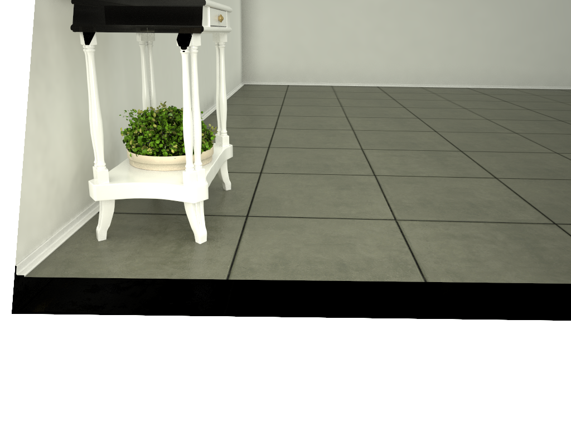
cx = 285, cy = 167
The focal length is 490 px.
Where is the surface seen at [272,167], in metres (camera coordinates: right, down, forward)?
(-0.07, 0.00, 2.66)

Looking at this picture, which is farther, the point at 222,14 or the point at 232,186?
the point at 232,186

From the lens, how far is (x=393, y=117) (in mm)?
4245

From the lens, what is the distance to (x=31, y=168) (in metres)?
1.54

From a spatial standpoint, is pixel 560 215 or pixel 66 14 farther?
pixel 560 215

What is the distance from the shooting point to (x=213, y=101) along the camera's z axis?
4622mm

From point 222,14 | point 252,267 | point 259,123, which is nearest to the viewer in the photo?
point 252,267

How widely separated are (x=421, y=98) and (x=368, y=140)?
241 centimetres

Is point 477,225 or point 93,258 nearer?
point 93,258

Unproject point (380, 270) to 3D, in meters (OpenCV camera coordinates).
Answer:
(0.29, 0.32, 1.52)

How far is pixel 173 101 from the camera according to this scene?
318 cm

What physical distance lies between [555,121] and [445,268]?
10.6ft

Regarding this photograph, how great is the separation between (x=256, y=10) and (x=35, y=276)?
220 inches

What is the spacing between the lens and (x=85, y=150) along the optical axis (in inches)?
75.2

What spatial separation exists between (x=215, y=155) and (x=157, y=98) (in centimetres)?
99

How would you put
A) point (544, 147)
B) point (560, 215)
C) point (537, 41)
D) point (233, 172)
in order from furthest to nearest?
point (537, 41)
point (544, 147)
point (233, 172)
point (560, 215)

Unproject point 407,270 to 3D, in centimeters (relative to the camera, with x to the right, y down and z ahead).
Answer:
(38, 32, 152)

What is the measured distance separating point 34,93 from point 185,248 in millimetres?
685

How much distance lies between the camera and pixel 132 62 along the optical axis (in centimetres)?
242

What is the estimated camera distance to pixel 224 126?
2.17 meters

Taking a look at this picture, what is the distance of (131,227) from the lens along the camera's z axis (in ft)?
6.01

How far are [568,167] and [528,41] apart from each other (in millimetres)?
4406

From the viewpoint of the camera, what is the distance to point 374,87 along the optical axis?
255 inches
